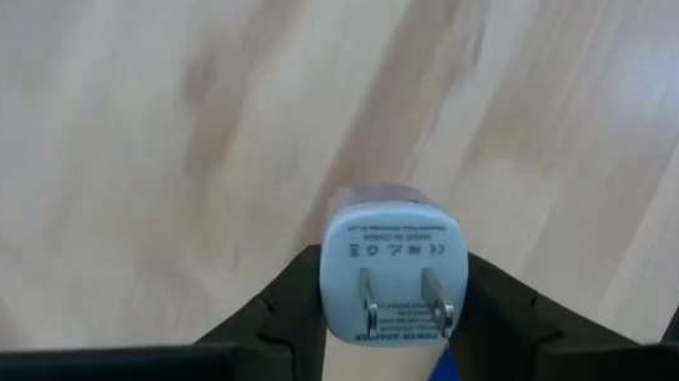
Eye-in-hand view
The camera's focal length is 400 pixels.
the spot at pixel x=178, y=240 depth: 5.3 inches
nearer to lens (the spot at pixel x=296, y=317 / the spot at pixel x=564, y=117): the spot at pixel x=296, y=317
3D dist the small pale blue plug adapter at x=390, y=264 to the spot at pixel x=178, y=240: 3.4 inches
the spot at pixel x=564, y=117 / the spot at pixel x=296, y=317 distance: 5.7 inches
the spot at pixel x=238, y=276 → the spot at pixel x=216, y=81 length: 2.6 inches
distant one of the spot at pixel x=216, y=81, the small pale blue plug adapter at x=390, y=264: the spot at pixel x=216, y=81
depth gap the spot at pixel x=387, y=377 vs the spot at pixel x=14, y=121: 1.5 inches
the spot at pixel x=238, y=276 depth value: 5.6 inches
